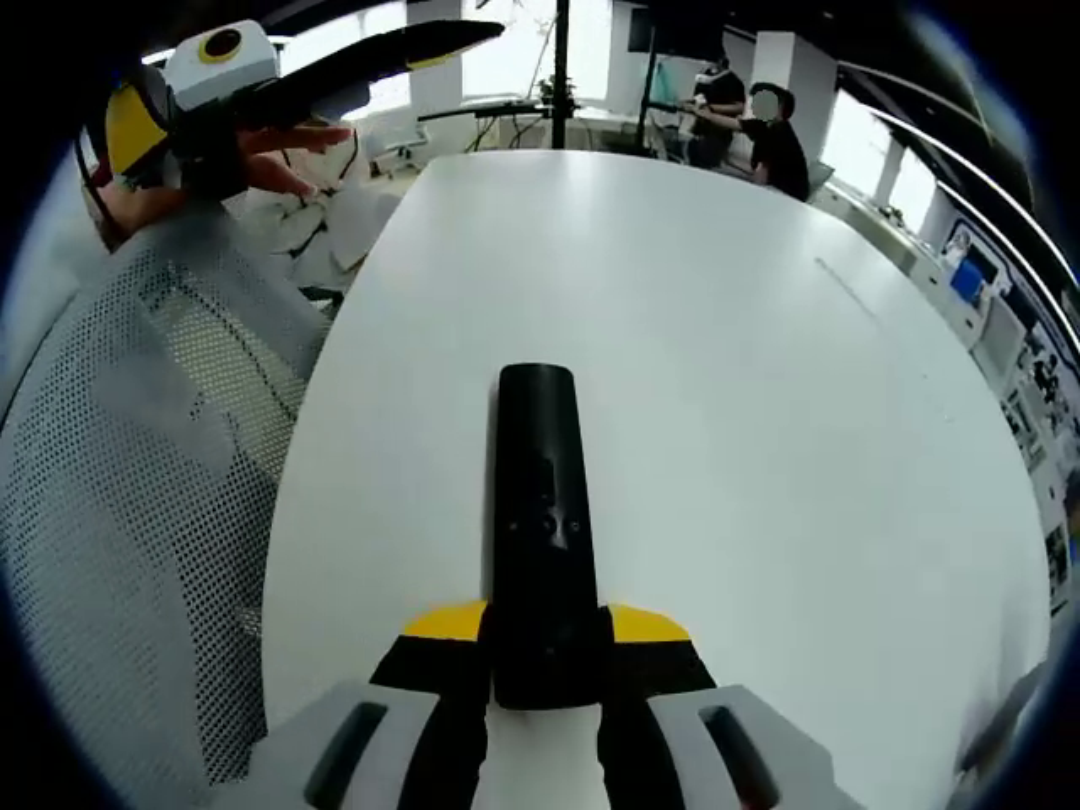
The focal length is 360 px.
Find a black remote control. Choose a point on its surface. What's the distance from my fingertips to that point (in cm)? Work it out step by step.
Where the fingertips would meet: at (570, 576), depth: about 12.8 cm
Black remote control: at (545, 667), depth: about 9.3 cm
Ahead = object depth - fingertip depth = 9.3 - 12.8 = -3.5 cm
Right of the fingertips: about -1.0 cm
Down from the fingertips: about 1.8 cm
Total distance = sqrt(ahead^2 + right^2 + down^2) = sqrt((-3.5)^2 + (-1.0)^2 + 1.8^2) = 4.1 cm
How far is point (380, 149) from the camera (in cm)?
251.1
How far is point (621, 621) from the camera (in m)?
0.09
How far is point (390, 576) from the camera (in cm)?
12.9
